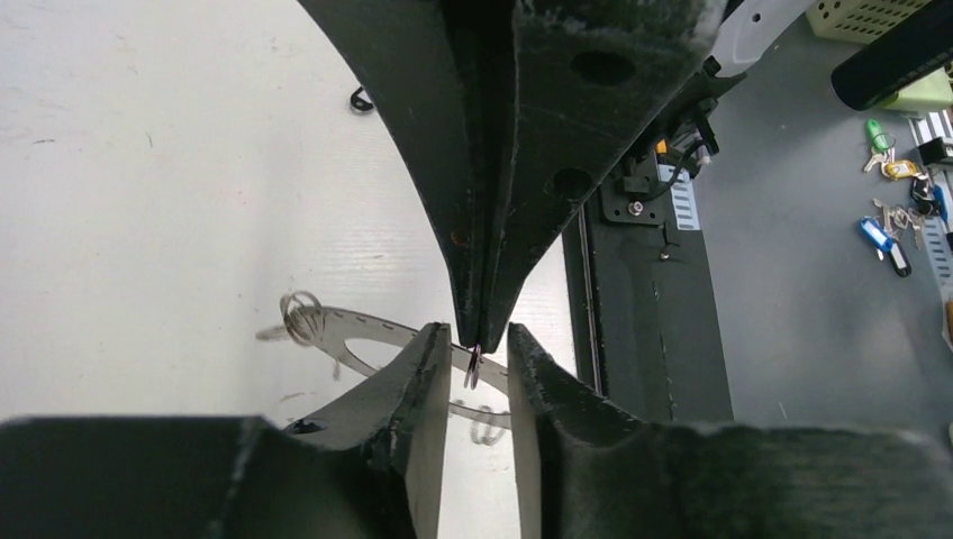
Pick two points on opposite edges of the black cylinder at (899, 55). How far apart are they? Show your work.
Real size ≈ 6.6 cm
Edges: (885, 34), (916, 79)
Size in the image = √((916 - 885)² + (79 - 34)²) = 55 px
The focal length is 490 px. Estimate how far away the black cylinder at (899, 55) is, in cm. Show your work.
Distance from the camera = focal length × real size / size in the image = 490 × 6.6 / 55 = 58.8 cm
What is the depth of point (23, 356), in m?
0.322
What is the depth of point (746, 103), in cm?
58.2
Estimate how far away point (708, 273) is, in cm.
49.3
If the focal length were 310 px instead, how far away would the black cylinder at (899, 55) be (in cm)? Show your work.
Distance from the camera = focal length × real size / size in the image = 310 × 6.6 / 55 = 37.2 cm
